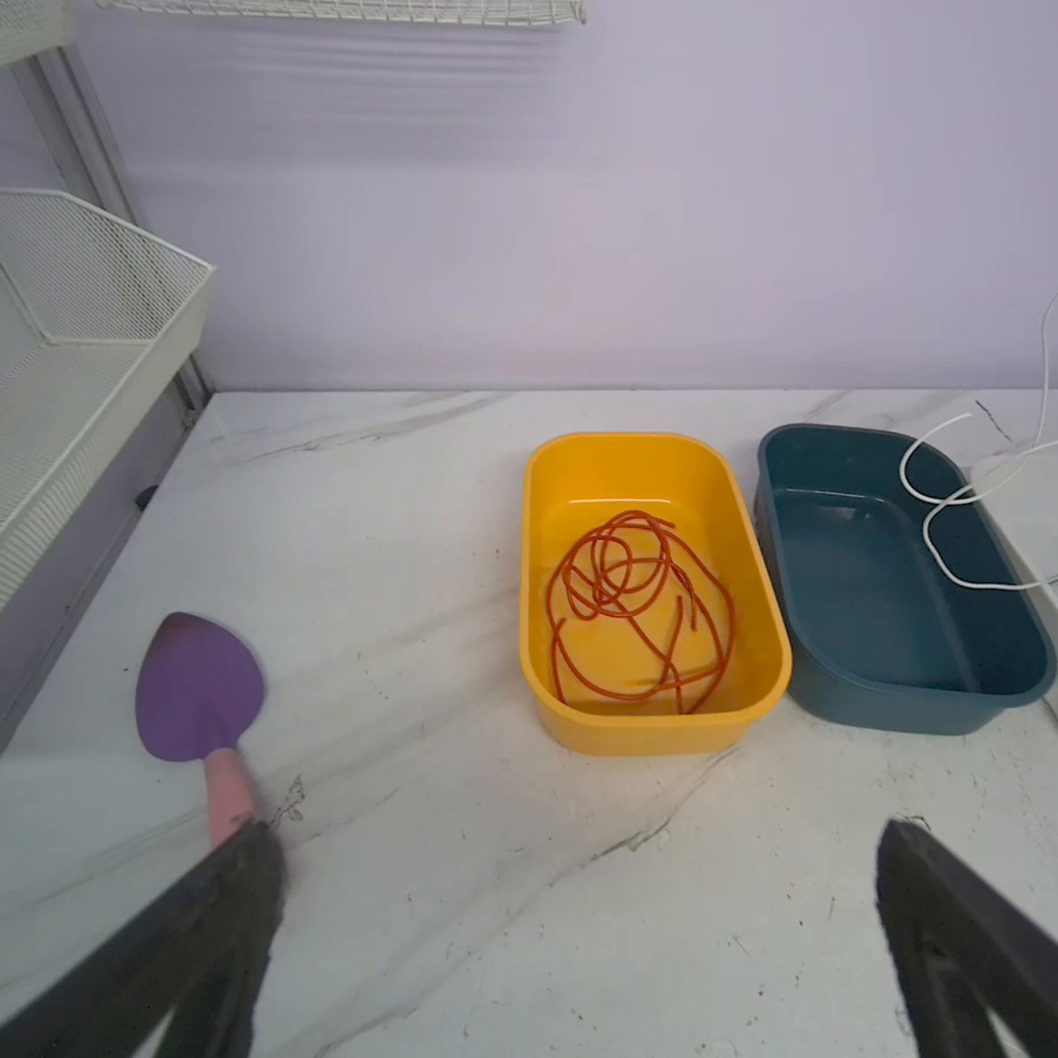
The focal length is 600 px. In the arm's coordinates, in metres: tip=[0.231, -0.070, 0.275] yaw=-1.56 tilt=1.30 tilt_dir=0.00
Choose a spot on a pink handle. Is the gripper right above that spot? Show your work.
Pink handle: at (227, 784)
Where the gripper would land: below the image
Error right in the image ≈ -0.191 m
Error up in the image ≈ 0.121 m
Image right, in the arm's axes = (cos(yaw), sin(yaw)) = (cos(-1.56), sin(-1.56)) = (0.011, -1.000)
Image up, in the arm's axes = (-sin(yaw), cos(yaw)) = (1.000, 0.011)
Move = error right × image right + error up × image up = -0.191 × (0.011, -1.000) + 0.121 × (1.000, 0.011) = (0.119, 0.192) m
Target = tip + move = (0.231, -0.070) + (0.119, 0.192) = (0.350, 0.122) m
Distance to move = √(0.119² + 0.192²) = 0.226 m
Lined up (within 0.02 m)? 0.226 ≥ 0.02, so no
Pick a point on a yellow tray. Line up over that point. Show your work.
Yellow tray: at (592, 475)
Where the gripper would land: below the image
Error right in the image ≈ 0.018 m
Error up in the image ≈ 0.366 m
Image right, in the arm's axes = (cos(yaw), sin(yaw)) = (cos(-1.56), sin(-1.56)) = (0.011, -1.000)
Image up, in the arm's axes = (-sin(yaw), cos(yaw)) = (1.000, 0.011)
Move = error right × image right + error up × image up = 0.018 × (0.011, -1.000) + 0.366 × (1.000, 0.011) = (0.366, -0.014) m
Target = tip + move = (0.231, -0.070) + (0.366, -0.014) = (0.597, -0.084) m
Distance to move = √(0.366² + (-0.014)²) = 0.366 m
Already lined up (within 0.02 m)? 0.366 ≥ 0.02, so no
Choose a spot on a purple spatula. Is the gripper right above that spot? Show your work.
Purple spatula: at (198, 681)
Where the gripper would land: below the image
Error right in the image ≈ -0.241 m
Error up in the image ≈ 0.189 m
Image right, in the arm's axes = (cos(yaw), sin(yaw)) = (cos(-1.56), sin(-1.56)) = (0.011, -1.000)
Image up, in the arm's axes = (-sin(yaw), cos(yaw)) = (1.000, 0.011)
Move = error right × image right + error up × image up = -0.241 × (0.011, -1.000) + 0.189 × (1.000, 0.011) = (0.186, 0.243) m
Target = tip + move = (0.231, -0.070) + (0.186, 0.243) = (0.417, 0.173) m
Distance to move = √(0.186² + 0.243²) = 0.306 m
Lined up (within 0.02 m)? 0.306 ≥ 0.02, so no
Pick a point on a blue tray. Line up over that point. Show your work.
Blue tray: at (921, 655)
Where the gripper would land: below the image
Error right in the image ≈ 0.257 m
Error up in the image ≈ 0.222 m
Image right, in the arm's axes = (cos(yaw), sin(yaw)) = (cos(-1.56), sin(-1.56)) = (0.011, -1.000)
Image up, in the arm's axes = (-sin(yaw), cos(yaw)) = (1.000, 0.011)
Move = error right × image right + error up × image up = 0.257 × (0.011, -1.000) + 0.222 × (1.000, 0.011) = (0.225, -0.255) m
Target = tip + move = (0.231, -0.070) + (0.225, -0.255) = (0.456, -0.325) m
Distance to move = √(0.225² + (-0.255)²) = 0.340 m
Already lined up (within 0.02 m)? 0.340 ≥ 0.02, so no
